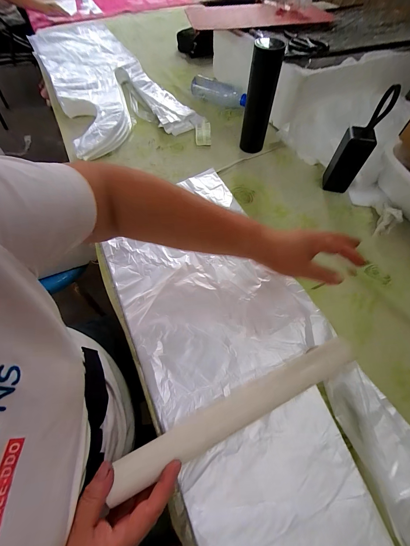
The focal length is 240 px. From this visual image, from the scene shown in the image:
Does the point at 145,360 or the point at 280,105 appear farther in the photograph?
the point at 280,105

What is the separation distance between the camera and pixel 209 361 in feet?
1.228

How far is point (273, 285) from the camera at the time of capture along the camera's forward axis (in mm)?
439

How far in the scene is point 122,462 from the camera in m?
0.280

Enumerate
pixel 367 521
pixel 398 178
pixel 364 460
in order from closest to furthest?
pixel 367 521 → pixel 364 460 → pixel 398 178

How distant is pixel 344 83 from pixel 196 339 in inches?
29.55

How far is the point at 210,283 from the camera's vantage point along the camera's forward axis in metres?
0.441

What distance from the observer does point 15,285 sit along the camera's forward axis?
0.657ft

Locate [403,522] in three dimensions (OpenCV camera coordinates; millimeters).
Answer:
(230, 289, 275)

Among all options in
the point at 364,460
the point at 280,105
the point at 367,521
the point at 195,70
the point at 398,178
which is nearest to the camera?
the point at 367,521

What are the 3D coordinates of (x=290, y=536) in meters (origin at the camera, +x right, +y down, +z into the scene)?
(0.097, 0.302, 0.271)

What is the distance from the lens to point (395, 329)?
41.9cm

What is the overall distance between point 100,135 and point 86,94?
22.4 cm

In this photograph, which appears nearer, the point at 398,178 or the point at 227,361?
the point at 227,361

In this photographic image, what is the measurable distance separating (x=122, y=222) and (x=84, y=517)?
0.323 meters

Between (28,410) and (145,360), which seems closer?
(28,410)

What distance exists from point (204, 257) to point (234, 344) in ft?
0.576

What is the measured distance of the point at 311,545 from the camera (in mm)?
269

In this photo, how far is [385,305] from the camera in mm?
442

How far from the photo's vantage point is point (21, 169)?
0.739ft

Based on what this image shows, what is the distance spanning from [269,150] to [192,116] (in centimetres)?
25.5

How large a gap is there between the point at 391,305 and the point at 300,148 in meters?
0.449

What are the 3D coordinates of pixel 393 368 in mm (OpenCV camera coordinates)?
(303, 154, 382)
